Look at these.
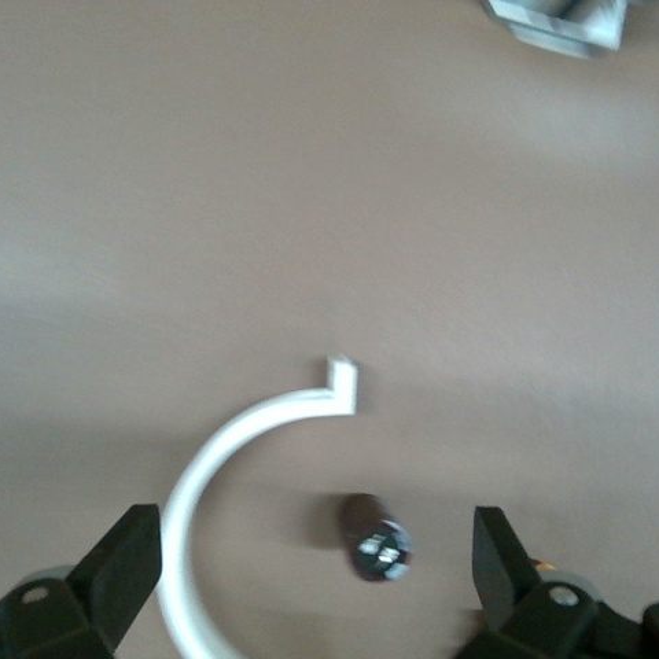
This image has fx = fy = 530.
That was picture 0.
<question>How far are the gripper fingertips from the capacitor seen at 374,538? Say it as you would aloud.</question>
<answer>Three inches.</answer>
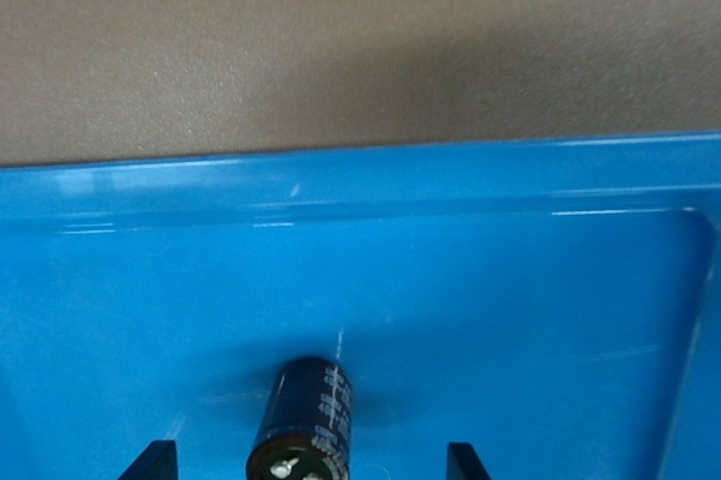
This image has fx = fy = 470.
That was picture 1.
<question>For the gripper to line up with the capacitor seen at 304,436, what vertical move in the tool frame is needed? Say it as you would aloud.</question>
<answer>One inch up.</answer>
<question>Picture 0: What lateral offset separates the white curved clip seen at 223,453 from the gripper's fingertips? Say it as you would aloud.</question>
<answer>Two inches to the left.</answer>
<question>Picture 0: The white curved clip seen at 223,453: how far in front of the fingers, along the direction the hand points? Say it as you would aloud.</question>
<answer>Four inches.</answer>
